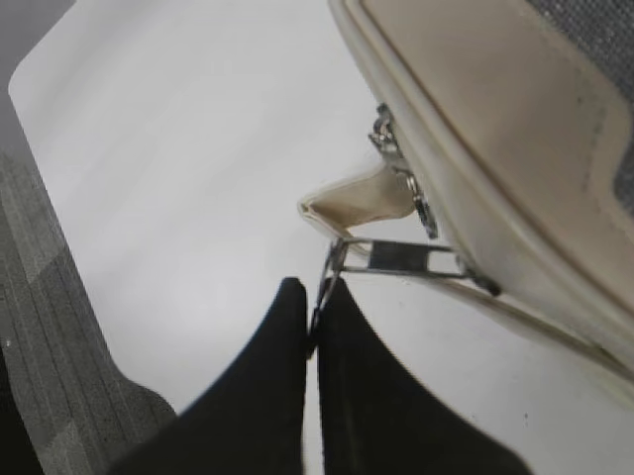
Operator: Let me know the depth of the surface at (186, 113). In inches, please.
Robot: Approximately 14.6 inches.
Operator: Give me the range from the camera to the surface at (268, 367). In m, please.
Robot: Approximately 0.081 meters.
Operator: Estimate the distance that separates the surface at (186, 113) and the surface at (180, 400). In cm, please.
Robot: Approximately 20.5 centimeters.
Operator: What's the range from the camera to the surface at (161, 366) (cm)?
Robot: Approximately 31.3 centimeters.
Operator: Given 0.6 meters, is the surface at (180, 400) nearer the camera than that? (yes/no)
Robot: Yes.
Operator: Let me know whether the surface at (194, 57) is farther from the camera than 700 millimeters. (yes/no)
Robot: No.
